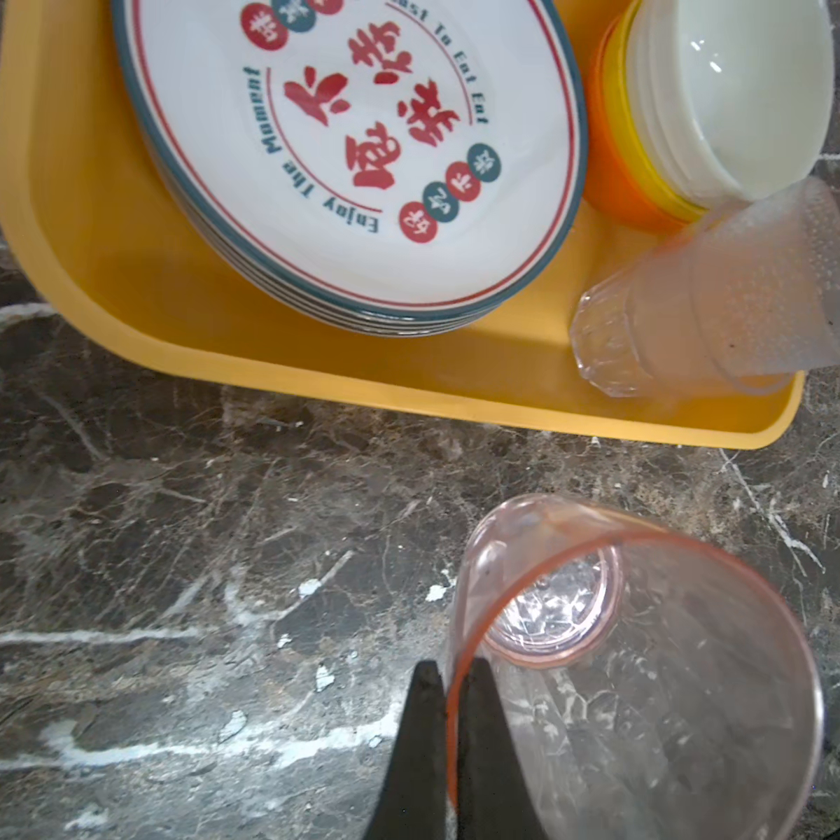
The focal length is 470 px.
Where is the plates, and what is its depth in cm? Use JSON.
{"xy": [365, 145], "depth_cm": 21.0}
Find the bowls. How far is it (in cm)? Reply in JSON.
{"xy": [729, 95], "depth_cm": 25.9}
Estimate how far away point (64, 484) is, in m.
0.182
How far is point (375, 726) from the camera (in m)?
0.225
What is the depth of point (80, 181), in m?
0.157
